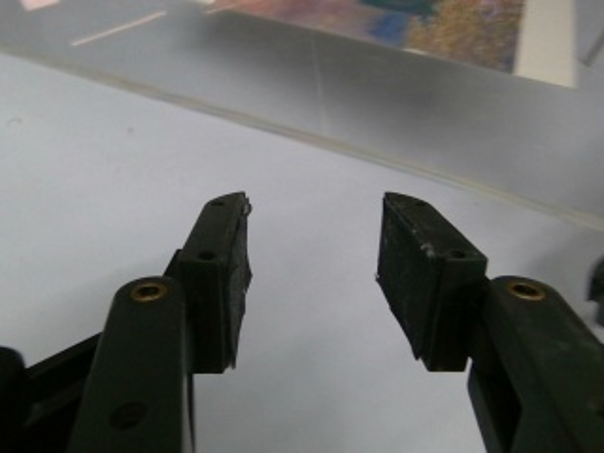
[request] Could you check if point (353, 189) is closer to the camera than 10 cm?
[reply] no
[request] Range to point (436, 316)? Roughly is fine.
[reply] 8 cm
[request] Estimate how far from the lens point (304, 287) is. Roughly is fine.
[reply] 16 cm
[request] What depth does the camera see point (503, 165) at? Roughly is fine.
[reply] 22 cm
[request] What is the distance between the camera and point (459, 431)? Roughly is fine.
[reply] 14 cm
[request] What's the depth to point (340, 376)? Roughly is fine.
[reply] 14 cm
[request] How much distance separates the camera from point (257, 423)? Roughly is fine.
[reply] 13 cm
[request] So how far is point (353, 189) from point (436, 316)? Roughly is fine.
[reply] 12 cm
